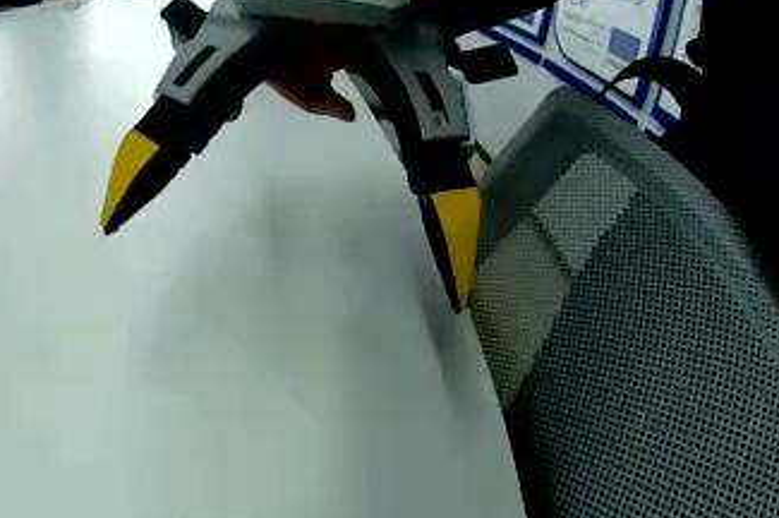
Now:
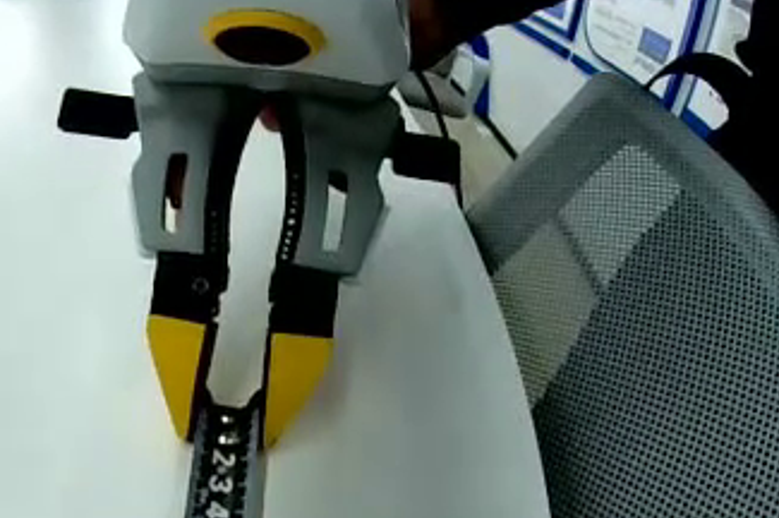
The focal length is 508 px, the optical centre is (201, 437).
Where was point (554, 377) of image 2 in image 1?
[528, 374]
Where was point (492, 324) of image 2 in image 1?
[466, 327]
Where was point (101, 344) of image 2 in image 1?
[104, 356]
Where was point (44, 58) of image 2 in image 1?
[30, 82]
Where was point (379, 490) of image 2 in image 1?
[364, 481]
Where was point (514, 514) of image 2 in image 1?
[491, 499]
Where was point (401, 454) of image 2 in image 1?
[383, 448]
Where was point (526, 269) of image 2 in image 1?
[498, 274]
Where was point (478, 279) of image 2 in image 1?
hidden
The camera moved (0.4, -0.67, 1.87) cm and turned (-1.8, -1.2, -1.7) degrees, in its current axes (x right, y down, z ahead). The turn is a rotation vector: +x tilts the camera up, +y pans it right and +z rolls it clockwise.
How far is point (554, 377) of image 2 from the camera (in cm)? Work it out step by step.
Match in image 1: (528, 374)
Lens distortion: too large to triangulate
Depth ≈ 24.0 cm
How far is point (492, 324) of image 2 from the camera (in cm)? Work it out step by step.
Match in image 1: (466, 327)
Lens distortion: too large to triangulate
Depth ≈ 24.4 cm
